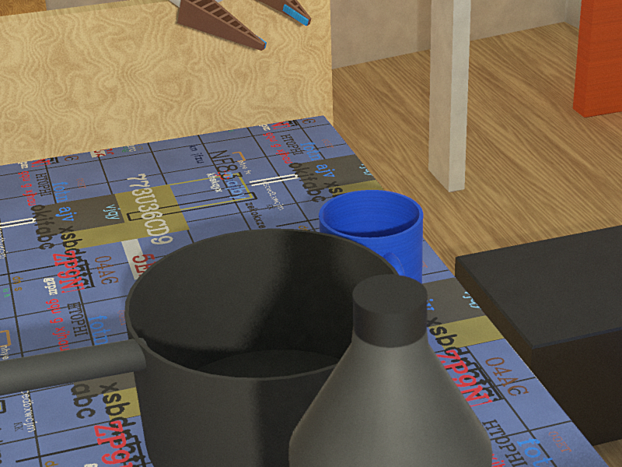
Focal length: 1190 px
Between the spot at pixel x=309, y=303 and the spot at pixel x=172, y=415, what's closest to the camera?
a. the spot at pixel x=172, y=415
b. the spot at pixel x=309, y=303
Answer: a
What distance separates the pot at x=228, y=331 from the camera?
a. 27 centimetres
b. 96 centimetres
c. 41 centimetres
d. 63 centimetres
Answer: b
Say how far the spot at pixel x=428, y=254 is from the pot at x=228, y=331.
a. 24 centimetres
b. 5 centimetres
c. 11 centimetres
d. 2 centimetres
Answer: a
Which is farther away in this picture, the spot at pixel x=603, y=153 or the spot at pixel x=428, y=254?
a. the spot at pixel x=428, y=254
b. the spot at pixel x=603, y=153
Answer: b
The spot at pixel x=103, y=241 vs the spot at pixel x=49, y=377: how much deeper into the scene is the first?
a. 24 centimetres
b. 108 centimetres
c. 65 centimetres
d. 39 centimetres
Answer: d
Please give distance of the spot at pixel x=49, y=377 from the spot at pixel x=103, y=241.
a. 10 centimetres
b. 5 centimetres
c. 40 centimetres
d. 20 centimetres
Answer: c
